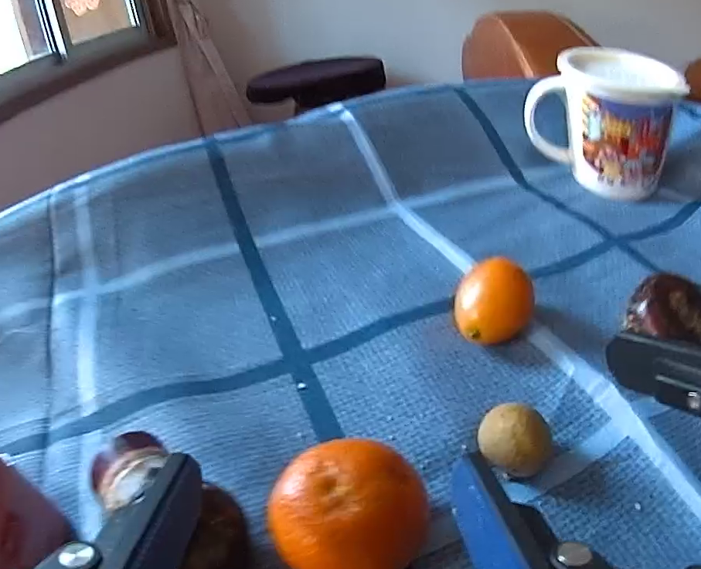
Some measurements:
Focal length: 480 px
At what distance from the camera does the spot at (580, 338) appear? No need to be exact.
Approximately 197 mm
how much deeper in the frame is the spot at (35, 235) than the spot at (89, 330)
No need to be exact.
Approximately 51 mm
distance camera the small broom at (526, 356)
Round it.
No small broom in view
